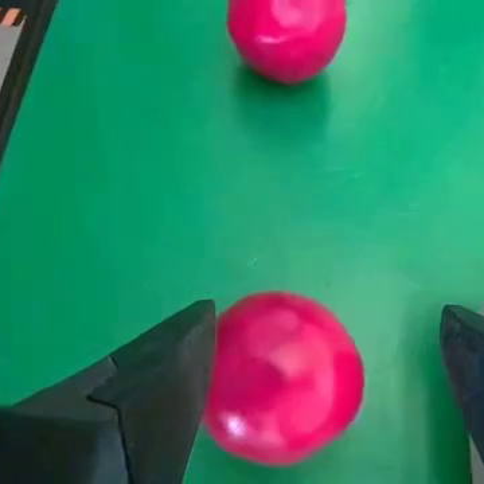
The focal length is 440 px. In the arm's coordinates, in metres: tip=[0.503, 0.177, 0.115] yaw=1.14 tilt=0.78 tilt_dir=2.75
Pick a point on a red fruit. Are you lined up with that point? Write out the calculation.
Red fruit: pixel (284, 379)
Where the gripper would land if lowered straight down: (326, 356)
Gap right in the image ~ -0.015 m
Gap up in the image ~ -0.009 m
Image right, in the arm's axes = (cos(yaw), sin(yaw)) = (cos(1.14), sin(1.14)) = (0.418, 0.909)
Image up, in the arm's axes = (-sin(yaw), cos(yaw)) = (-0.909, 0.418)
Move = gap right * image right + gap up * image up = -0.015 * (0.418, 0.909) + (-0.009) * (-0.909, 0.418) = (0.002, -0.017) m
New position = tip + move = (0.503, 0.177) + (0.002, -0.017) = (0.505, 0.160) m
Distance to move = sqrt(0.002**2 + (-0.017)**2) = 0.017 m
Lined up (within 0.02 m)? 0.017 < 0.02, so yes
